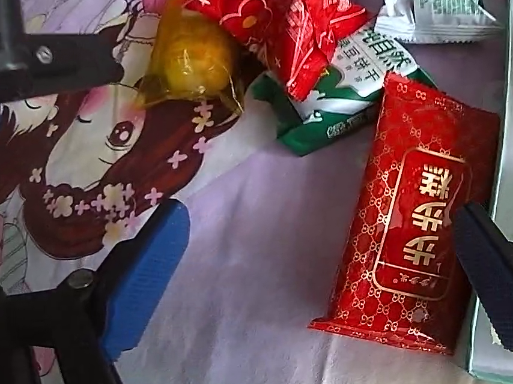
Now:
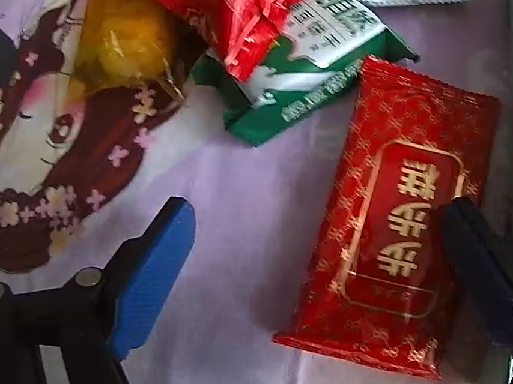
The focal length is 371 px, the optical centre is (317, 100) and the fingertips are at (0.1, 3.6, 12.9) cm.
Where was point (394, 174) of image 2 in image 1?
[415, 177]
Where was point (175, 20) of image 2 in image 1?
[237, 45]
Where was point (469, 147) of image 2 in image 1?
[475, 154]
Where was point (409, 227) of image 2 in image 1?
[428, 222]
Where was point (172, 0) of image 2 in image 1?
[237, 29]
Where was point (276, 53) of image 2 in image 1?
[326, 81]
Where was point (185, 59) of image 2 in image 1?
[243, 78]
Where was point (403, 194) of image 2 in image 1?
[423, 195]
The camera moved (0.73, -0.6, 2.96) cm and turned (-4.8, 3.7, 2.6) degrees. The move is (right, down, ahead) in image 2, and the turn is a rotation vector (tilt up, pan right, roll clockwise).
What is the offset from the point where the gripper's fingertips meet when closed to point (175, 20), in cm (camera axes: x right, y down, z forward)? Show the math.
In image 1: (237, 45)
Lens distortion: too large to triangulate
Depth: about 14.8 cm
Right of the camera: about -6.1 cm
Down from the camera: about -3.5 cm
Offset = (right, down, depth) - fingertips = (-6.1, -3.5, 14.8) - (0.1, 3.6, 12.9) = (-6.2, -7.1, 1.9) cm
Is that point where the fingertips would close? no
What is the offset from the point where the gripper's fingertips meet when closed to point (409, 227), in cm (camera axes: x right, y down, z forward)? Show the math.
In image 1: (428, 222)
Lens distortion: large, but it has little effect on this depth
Corrected for the turn = (428, 222) rotated by (4.8, -3.7, -2.6) degrees = (405, 182)
Parallax in y = 182 - 227 = -45 px
Pixels from centre = 182 - 100 = 82 px
Depth = (focal length * move down - pixels from centre * move ahead) / parallax = (371 * (-0.6) - 82 * 2.96) / (-45) = (-222.6 - 242.72) / (-45) = -465.32 / (-45) = 10.3 cm
Right of the camera: about 2.8 cm
Down from the camera: about 3.8 cm
Offset = (right, down, depth) - fingertips = (2.8, 3.8, 10.3) - (0.1, 3.6, 12.9) = (2.7, 0.2, -2.6) cm
Is that point where the fingertips would close? maybe
